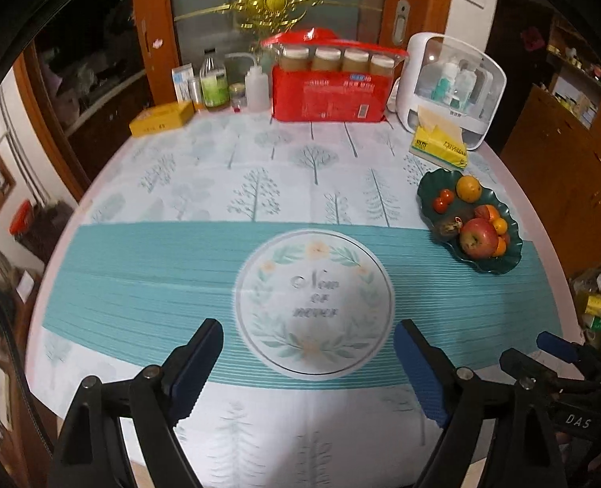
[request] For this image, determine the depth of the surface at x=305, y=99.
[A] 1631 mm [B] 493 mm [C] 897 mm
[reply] [B] 493 mm
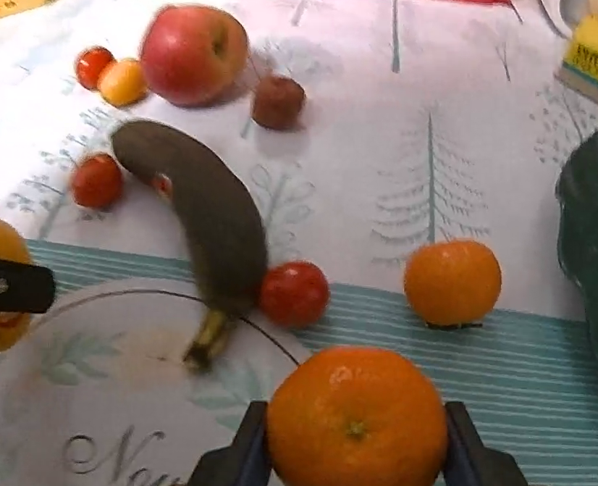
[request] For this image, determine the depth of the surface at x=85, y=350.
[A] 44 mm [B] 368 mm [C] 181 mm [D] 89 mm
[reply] [C] 181 mm
